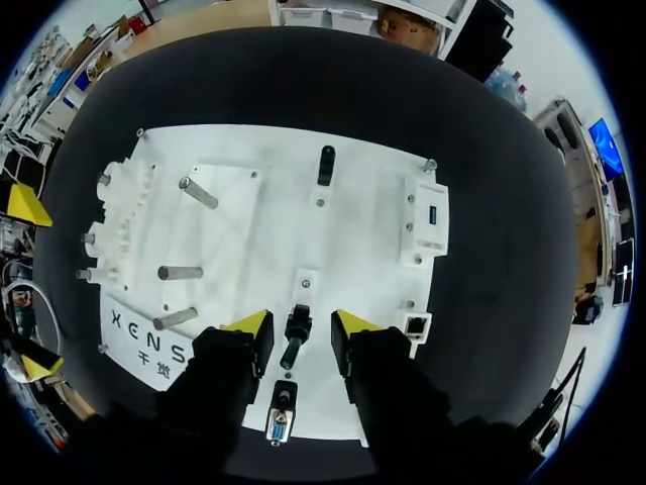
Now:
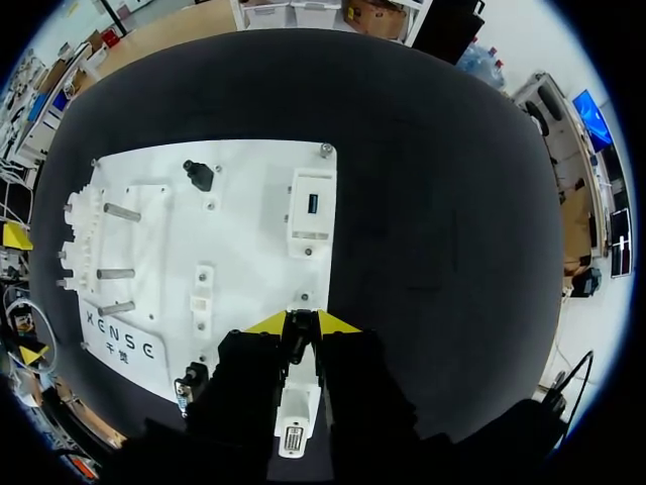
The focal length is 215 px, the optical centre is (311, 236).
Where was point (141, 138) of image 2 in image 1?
[209, 115]
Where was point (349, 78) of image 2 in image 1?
[432, 97]
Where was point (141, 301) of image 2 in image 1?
[209, 308]
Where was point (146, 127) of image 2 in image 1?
[216, 104]
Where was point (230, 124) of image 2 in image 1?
[329, 119]
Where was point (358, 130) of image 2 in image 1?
[447, 150]
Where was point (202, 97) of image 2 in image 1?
[288, 84]
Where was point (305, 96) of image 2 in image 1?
[399, 107]
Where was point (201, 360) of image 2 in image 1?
[283, 373]
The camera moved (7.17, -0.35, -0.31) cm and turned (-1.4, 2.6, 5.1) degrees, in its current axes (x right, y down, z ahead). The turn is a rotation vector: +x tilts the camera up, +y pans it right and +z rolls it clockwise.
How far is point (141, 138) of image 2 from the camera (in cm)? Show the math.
Match in image 1: (209, 115)
Lens distortion: too large to triangulate
Estimated depth ≈ 16.2 cm
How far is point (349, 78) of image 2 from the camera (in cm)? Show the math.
Match in image 1: (432, 97)
Lens distortion: too large to triangulate
Estimated depth ≈ 17.6 cm
